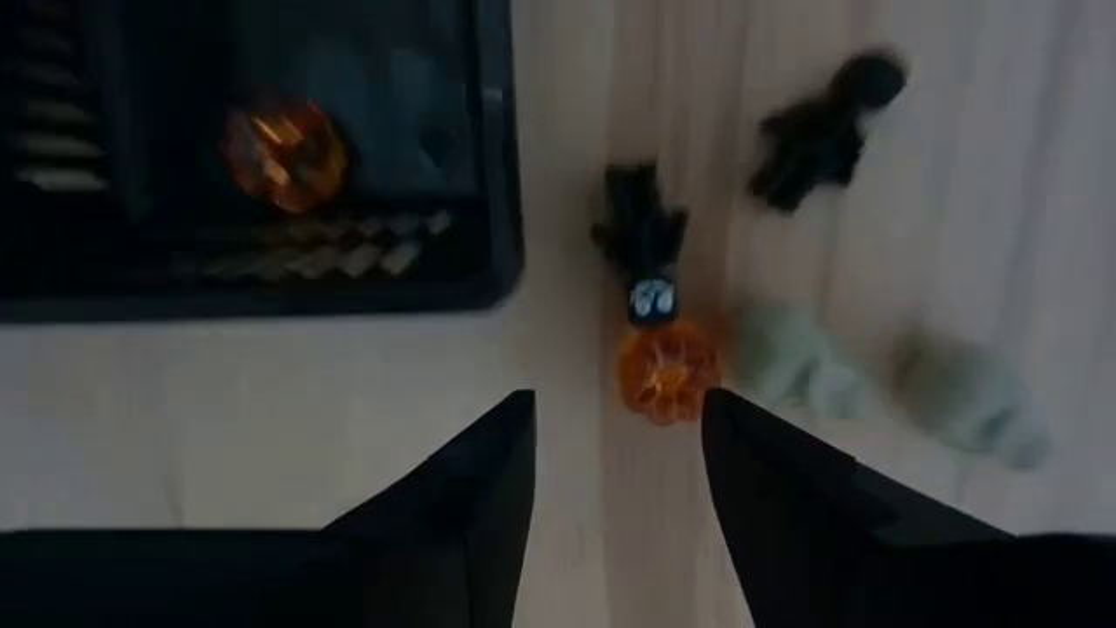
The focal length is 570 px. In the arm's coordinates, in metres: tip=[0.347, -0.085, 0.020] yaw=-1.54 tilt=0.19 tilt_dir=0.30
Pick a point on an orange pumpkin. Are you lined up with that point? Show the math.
Orange pumpkin: pixel (663, 368)
Going straight down, the gripper lands at: (613, 382)
Gap right in the image ≈ 0.011 m
Gap up in the image ≈ 0.004 m
Image right, in the arm's axes = (cos(yaw), sin(yaw)) = (cos(-1.54), sin(-1.54)) = (0.031, -1.000)
Image up, in the arm's axes = (-sin(yaw), cos(yaw)) = (1.000, 0.031)
Move = gap right * image right + gap up * image up = 0.011 * (0.031, -1.000) + 0.004 * (1.000, 0.031) = (0.004, -0.011) m
New position = tip + move = (0.347, -0.085) + (0.004, -0.011) = (0.351, -0.096) m
Distance to move = sqrt(0.004^2 + (-0.011)^2) = 0.012 m
Lined up (within 0.02 m)? 0.012 < 0.02, so yes
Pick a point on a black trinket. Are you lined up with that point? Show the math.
Black trinket: pixel (644, 231)
Going straight down, the gripper lands at: (613, 382)
Gap right in the image ≈ 0.006 m
Gap up in the image ≈ 0.035 m
Image right, in the arm's axes = (cos(yaw), sin(yaw)) = (cos(-1.54), sin(-1.54)) = (0.031, -1.000)
Image up, in the arm's axes = (-sin(yaw), cos(yaw)) = (1.000, 0.031)
Move = gap right * image right + gap up * image up = 0.006 * (0.031, -1.000) + 0.035 * (1.000, 0.031) = (0.035, -0.005) m
New position = tip + move = (0.347, -0.085) + (0.035, -0.005) = (0.382, -0.090) m
Distance to move = sqrt(0.035^2 + (-0.005)^2) = 0.035 m
Lined up (within 0.02 m)? 0.035 >= 0.02, so no
